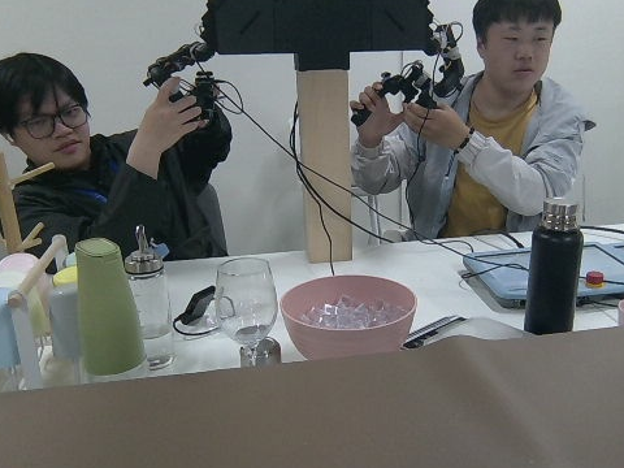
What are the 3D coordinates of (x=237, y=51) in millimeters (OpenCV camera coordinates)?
(-139, -342, 1159)

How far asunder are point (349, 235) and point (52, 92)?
0.669 meters

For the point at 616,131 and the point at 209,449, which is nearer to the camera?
the point at 209,449

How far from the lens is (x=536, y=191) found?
4.606ft

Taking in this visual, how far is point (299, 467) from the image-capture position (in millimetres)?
512

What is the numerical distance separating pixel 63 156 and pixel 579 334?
3.598 feet

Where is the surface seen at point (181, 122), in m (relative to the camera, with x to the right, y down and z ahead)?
(-0.252, -0.214, 1.196)

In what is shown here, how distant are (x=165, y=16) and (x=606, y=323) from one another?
6.480 feet

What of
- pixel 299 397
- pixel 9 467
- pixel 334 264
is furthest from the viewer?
pixel 334 264

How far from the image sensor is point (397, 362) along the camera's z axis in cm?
67.5

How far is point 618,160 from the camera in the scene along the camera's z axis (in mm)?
2801

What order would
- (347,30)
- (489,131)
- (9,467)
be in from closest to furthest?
(9,467) < (347,30) < (489,131)

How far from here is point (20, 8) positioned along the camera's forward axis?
2.262 meters

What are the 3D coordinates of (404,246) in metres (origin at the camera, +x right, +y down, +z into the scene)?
(0.214, 0.028, 1.384)

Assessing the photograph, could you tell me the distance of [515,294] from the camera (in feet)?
3.375

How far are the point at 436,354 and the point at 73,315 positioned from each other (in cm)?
44.2

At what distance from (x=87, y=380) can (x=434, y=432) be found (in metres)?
0.419

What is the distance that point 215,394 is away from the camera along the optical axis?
0.630m

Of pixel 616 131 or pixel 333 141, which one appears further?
pixel 616 131

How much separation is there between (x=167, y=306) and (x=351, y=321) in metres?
0.271

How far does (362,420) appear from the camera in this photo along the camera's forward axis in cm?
57.1

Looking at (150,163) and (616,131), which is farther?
(616,131)

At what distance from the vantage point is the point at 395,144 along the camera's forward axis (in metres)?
1.636
